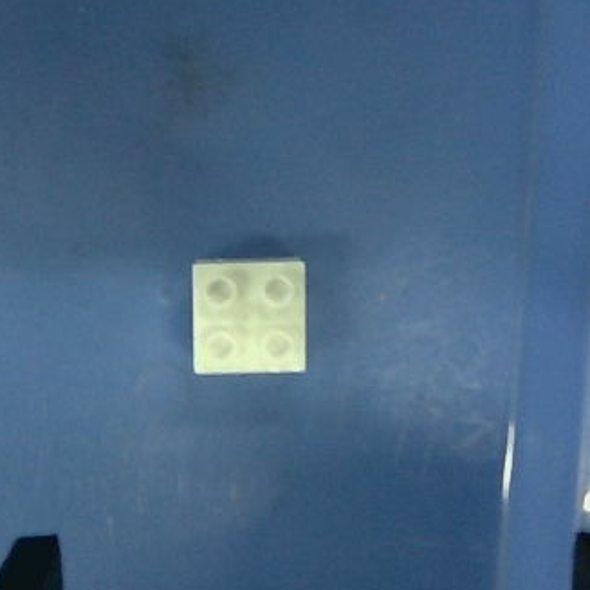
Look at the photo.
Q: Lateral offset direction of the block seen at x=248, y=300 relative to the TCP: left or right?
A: left
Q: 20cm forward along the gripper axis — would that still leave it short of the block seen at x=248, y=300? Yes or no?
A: no
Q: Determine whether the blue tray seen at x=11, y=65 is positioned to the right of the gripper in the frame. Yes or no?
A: no
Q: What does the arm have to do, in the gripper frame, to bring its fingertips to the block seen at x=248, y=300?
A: 1.5cm to the left; 2.7cm up; 12.1cm forward
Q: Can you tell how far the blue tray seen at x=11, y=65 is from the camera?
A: approx. 29.0cm
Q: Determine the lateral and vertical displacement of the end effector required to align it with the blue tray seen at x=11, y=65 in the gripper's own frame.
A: 9.7cm to the left; 10.5cm up
